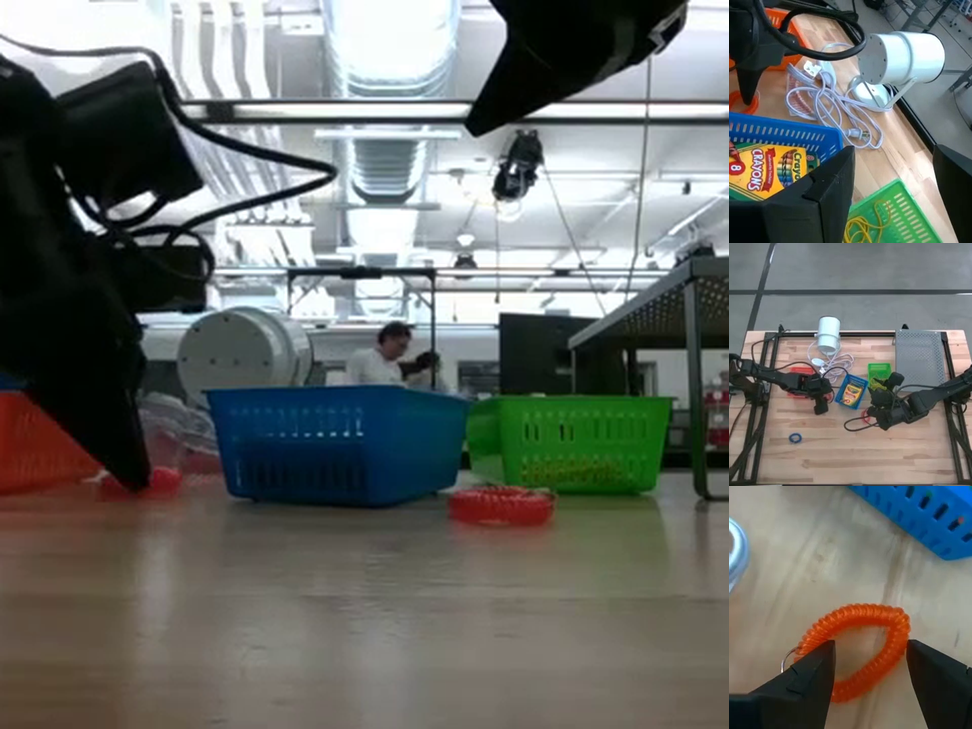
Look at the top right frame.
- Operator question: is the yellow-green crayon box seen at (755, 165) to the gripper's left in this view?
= yes
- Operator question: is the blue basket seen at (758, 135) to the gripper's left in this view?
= yes
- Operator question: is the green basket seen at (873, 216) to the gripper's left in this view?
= yes
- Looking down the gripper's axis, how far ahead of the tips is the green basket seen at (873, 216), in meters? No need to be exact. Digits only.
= 0.16
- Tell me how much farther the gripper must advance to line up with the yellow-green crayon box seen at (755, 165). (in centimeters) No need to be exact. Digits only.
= 12
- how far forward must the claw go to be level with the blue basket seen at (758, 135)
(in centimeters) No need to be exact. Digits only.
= 15
